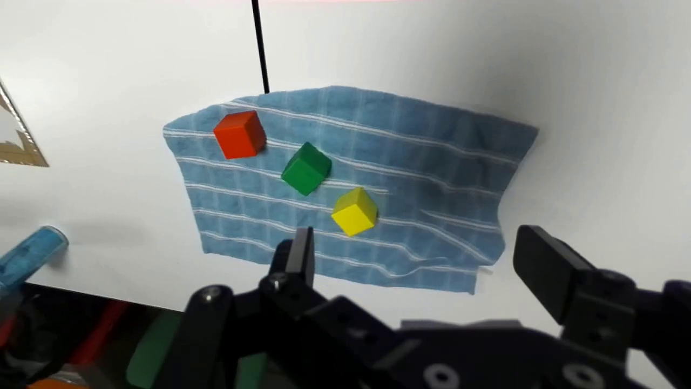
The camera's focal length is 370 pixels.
Prompt: How far is pixel (602, 24) from me, looking through this camera? I need it in mm. A rough figure will do. Leave out the unit.
Response: 402

Prompt: How far is pixel (123, 120) from me, looking through this camera? I need it in mm. A rough figure will do. Leave out the unit.
Response: 619

Prompt: How far is pixel (548, 64) from me, looking through this camera? I need it in mm. A rough figure will do. Leave out the unit.
Response: 435

Prompt: How far is pixel (128, 187) from me, looking through this camera? I need it in mm. A rough figure will do. Leave out the unit.
Response: 710

Prompt: How far is pixel (20, 24) from me, looking through this camera? I need it in mm. A rough figure will do. Leave out the unit.
Response: 555

Prompt: How far is pixel (655, 228) from me, looking through this camera? I need it in mm. A rough figure will do. Leave out the unit.
Response: 527

Prompt: Along the viewing direction, how far away is pixel (547, 123)? I need it in mm. A rough figure will do. Leave out the unit.
Response: 474

Prompt: Between pixel (602, 24) and pixel (655, 228), what's the distance? I need it in mm. A rough figure will do. Leave out the unit.
Response: 312

